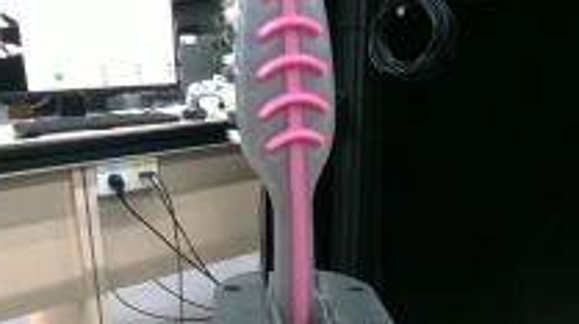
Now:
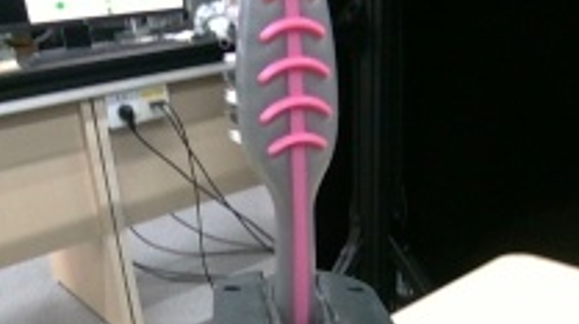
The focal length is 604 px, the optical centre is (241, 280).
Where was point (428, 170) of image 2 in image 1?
[403, 251]
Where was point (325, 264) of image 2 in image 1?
out of view
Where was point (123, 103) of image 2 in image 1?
[113, 173]
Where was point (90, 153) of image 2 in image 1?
[77, 218]
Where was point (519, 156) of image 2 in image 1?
[489, 243]
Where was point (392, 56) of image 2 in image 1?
[371, 144]
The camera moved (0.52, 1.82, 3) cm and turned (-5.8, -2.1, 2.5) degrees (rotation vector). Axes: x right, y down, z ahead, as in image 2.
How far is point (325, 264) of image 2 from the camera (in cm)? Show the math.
Match in image 1: out of view, so can't triangulate
Depth ≈ 148.8 cm
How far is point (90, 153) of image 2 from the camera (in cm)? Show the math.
Match in image 1: (77, 218)
Lens distortion: small
Corrected for the turn = (77, 218) rotated by (5.8, 2.1, -2.5) degrees = (94, 163)
Disparity in y = 163 - 153 = 10 px
Pixels from centre = 163 - 280 = -117 px
Depth = (focal length · move down - pixels from centre · move ahead) / disparity = (604 · 1.82 - (-117) · 3) / 10 = (1099.28 - (-351)) / 10 = 1450.28 / 10 = 145.0 cm
